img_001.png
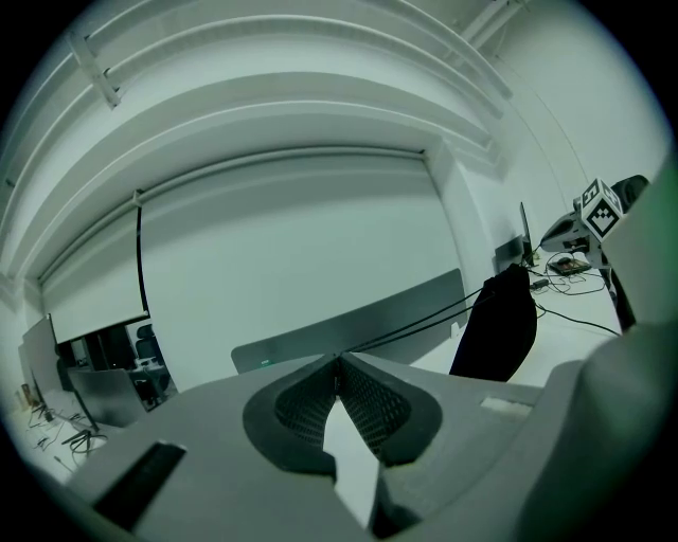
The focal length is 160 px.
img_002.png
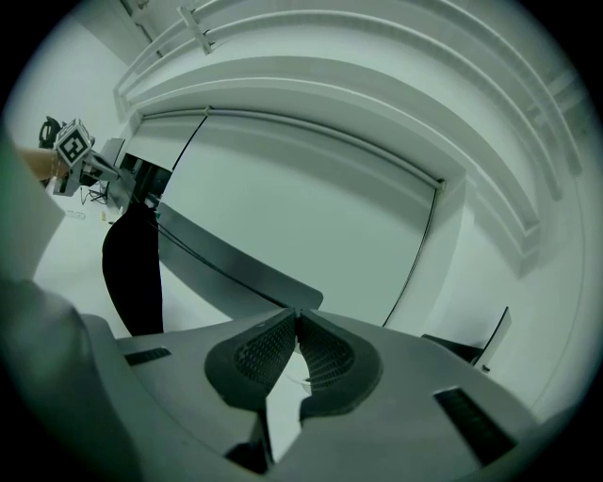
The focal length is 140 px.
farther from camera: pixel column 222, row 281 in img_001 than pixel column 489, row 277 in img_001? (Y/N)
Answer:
N.
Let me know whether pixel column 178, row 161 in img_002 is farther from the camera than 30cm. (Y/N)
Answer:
Y.
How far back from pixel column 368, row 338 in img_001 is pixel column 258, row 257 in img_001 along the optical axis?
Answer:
18.6cm.
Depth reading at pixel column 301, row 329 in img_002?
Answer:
9.9cm.
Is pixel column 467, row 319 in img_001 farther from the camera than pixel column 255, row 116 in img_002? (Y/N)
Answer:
N.
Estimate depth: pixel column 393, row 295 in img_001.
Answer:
45.8cm.
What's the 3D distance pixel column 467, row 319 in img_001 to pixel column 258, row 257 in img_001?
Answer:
91.0cm.
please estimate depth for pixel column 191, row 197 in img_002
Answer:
77.7cm.
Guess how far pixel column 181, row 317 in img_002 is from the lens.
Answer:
45.1cm.
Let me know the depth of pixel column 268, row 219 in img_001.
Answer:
63.4cm.
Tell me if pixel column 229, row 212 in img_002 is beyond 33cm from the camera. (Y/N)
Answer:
Y.
